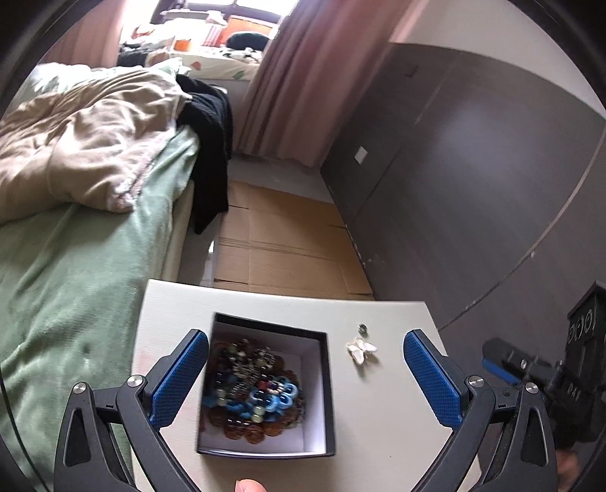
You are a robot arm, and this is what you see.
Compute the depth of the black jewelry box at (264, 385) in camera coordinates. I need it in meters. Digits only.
0.174
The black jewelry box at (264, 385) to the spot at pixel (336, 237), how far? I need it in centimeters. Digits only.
109.4
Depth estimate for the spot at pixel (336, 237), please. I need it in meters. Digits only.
1.223
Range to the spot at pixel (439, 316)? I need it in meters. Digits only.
0.692
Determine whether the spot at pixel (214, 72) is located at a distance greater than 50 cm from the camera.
Yep
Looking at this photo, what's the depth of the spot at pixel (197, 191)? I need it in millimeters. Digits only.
739
